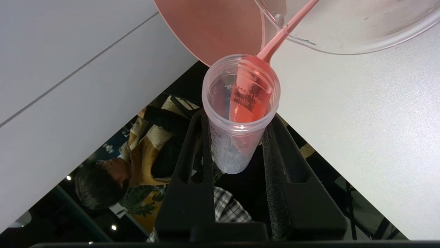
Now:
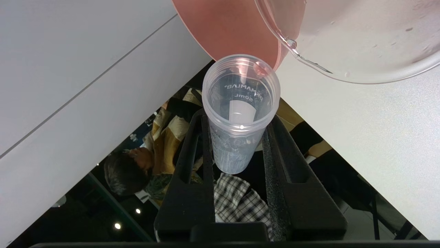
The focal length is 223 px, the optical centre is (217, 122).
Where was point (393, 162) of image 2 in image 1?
[374, 159]
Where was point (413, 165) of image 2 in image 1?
[392, 161]
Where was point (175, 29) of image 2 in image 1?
[155, 30]
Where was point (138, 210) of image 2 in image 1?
[114, 227]
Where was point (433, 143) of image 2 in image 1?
[411, 136]
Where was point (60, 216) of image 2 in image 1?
[25, 237]
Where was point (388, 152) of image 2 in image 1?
[369, 149]
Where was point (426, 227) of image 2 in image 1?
[405, 225]
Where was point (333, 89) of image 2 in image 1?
[315, 86]
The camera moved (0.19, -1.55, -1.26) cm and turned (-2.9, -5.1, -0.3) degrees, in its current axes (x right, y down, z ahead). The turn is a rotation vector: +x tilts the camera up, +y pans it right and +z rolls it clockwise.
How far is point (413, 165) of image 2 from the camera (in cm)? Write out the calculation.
Match in image 1: (392, 161)
Lens distortion: small
Without the rotation = (392, 161) rotated by (2.9, 5.1, 0.3) degrees = (425, 153)
Shift in x = 425 - 413 = 12 px
Pixels from centre = 425 - 217 = 208 px
Depth = (focal length * move right - pixels from centre * move ahead) / shift = (223 * 0.19 - 208 * (-1.26)) / 12 = (42.37 - (-262.08)) / 12 = 304.45 / 12 = 25.4 cm
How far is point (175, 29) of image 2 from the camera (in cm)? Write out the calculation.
Match in image 1: (155, 30)
Lens distortion: small
Without the rotation = (155, 30) rotated by (2.9, 5.1, 0.3) degrees = (175, 18)
Shift in y = 18 - 29 = -11 px
Pixels from centre = 18 - 122 = -104 px
Depth = (focal length * move down - pixels from centre * move ahead) / shift = (223 * (-1.55) - (-104) * (-1.26)) / (-11) = (-345.65 - 131.04) / (-11) = -476.69 / (-11) = 43.3 cm
